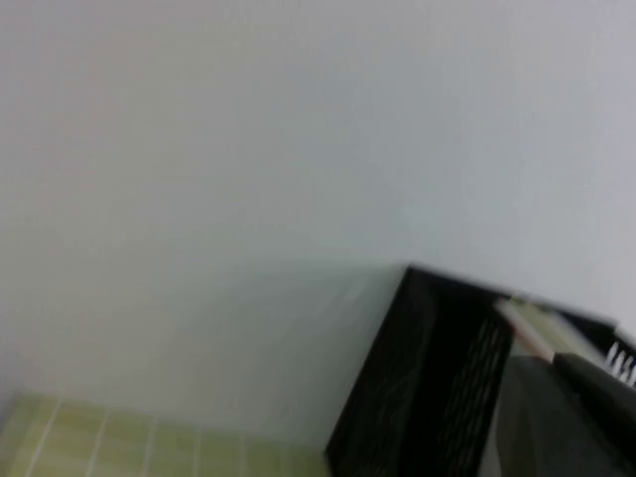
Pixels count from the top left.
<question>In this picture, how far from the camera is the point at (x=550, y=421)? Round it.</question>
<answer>9 cm</answer>
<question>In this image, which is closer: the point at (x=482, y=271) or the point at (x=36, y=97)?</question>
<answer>the point at (x=36, y=97)</answer>
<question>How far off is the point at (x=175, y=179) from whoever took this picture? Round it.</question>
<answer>52 cm</answer>
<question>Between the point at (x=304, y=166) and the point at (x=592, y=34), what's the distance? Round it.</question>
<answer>27 cm</answer>
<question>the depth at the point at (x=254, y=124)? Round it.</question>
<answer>51 cm</answer>
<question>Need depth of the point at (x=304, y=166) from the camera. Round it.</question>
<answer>53 cm</answer>
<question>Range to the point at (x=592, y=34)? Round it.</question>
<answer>52 cm</answer>
